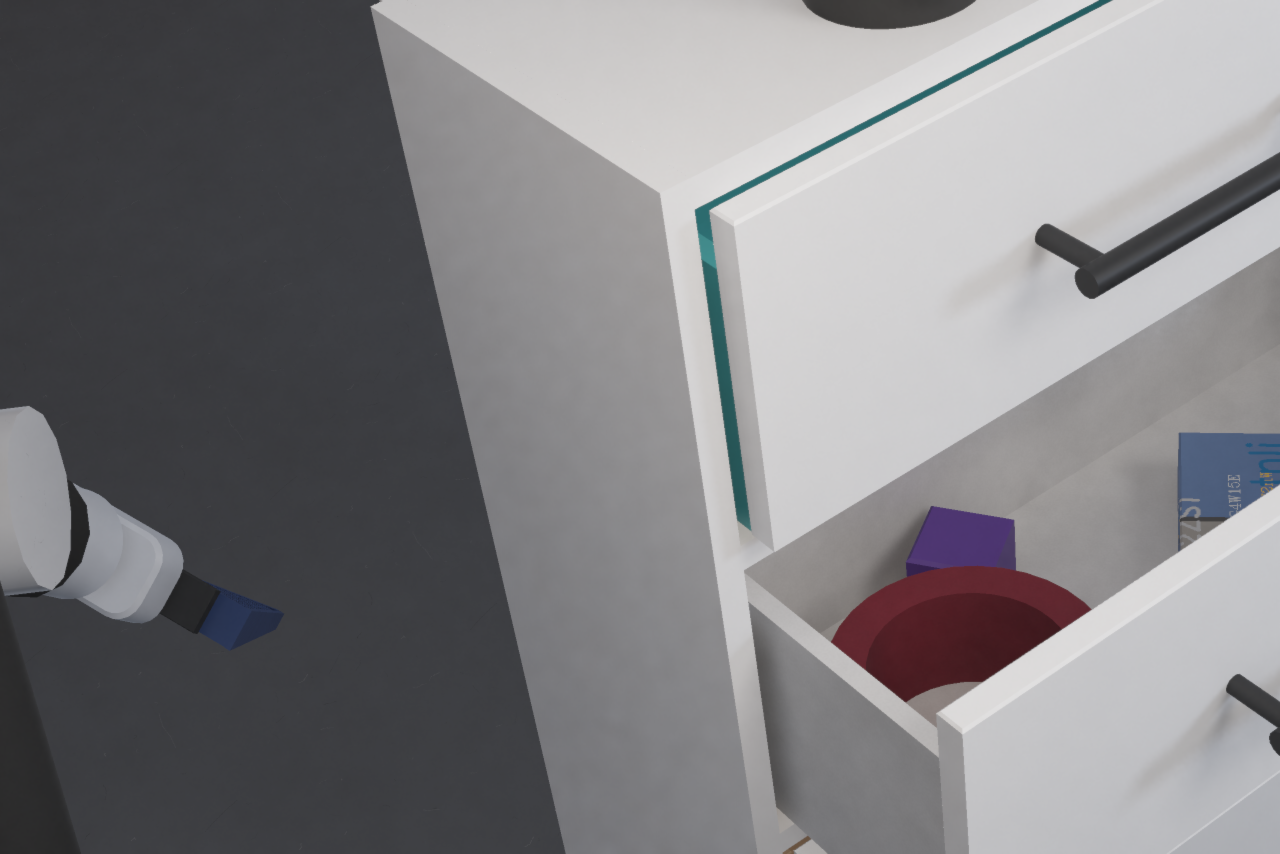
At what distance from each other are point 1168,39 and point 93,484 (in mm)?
994

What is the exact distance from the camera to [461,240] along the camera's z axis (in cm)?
78.2

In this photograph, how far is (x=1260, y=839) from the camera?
1.039 meters

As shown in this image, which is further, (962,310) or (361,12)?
(361,12)

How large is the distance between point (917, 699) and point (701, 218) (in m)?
0.208

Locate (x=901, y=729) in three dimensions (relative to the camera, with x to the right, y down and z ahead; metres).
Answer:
(0.084, 0.098, 0.714)

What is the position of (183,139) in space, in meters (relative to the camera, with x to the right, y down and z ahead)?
(-0.390, -0.246, 1.891)

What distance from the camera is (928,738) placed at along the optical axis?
0.707 meters

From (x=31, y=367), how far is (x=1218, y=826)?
0.994 meters

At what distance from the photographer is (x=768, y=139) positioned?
2.149 ft

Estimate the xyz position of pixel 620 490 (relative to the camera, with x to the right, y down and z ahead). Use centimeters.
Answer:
(-0.7, 2.2, 76.7)

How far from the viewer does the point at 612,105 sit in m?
0.681

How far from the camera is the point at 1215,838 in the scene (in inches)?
39.81

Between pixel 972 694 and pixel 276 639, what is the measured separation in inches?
30.61

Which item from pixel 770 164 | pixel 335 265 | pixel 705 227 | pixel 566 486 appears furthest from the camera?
pixel 335 265

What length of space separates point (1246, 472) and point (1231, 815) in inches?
7.70

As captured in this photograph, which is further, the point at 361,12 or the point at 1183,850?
the point at 361,12

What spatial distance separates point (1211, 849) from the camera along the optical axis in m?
1.014

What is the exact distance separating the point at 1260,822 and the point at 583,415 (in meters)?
0.450

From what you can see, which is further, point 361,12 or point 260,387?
point 361,12

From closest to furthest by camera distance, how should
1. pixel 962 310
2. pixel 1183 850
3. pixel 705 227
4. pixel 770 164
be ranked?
pixel 770 164
pixel 962 310
pixel 705 227
pixel 1183 850

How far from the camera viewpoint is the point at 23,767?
29.86 inches

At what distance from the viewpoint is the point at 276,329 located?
1652 mm
